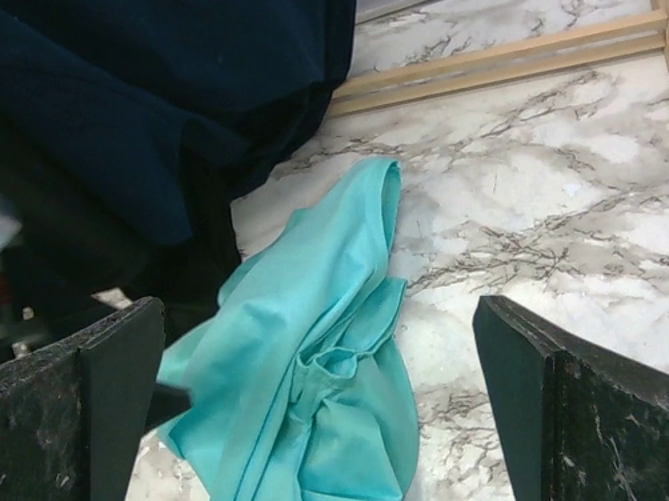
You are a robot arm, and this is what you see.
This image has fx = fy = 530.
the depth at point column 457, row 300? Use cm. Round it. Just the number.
46
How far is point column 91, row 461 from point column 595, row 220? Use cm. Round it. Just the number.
44
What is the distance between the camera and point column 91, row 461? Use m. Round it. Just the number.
0.10
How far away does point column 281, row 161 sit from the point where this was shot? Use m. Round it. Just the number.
0.64
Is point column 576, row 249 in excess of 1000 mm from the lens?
no
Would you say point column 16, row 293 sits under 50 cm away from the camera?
yes
